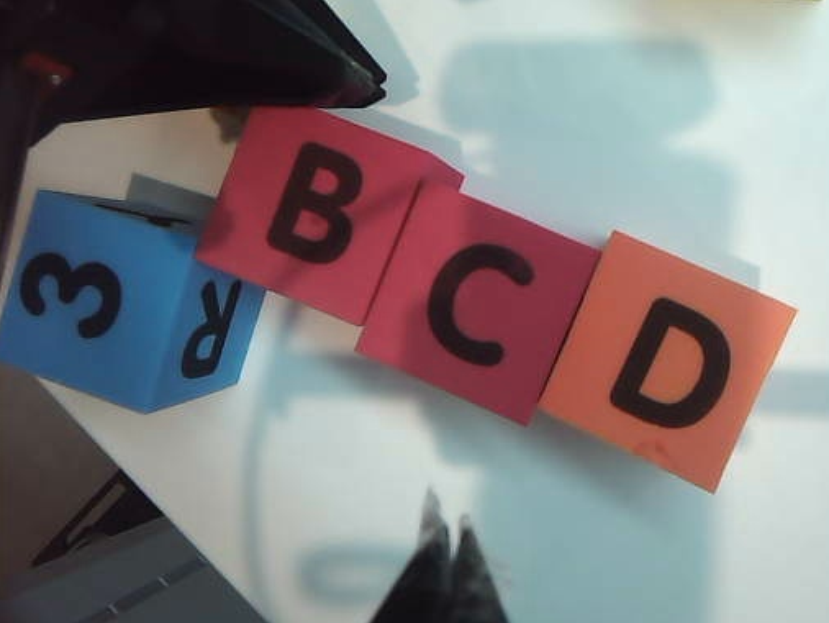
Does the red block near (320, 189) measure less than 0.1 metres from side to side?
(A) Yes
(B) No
(A) Yes
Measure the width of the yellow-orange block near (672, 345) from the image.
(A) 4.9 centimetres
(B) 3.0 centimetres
(A) 4.9 centimetres
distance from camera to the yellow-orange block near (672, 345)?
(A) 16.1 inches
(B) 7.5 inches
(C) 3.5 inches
(B) 7.5 inches
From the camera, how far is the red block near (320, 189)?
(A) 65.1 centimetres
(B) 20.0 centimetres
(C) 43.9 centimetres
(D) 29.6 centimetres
(B) 20.0 centimetres
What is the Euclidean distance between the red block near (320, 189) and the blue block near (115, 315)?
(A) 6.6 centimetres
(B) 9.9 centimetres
(A) 6.6 centimetres
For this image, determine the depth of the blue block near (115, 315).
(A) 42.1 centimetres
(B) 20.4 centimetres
(B) 20.4 centimetres
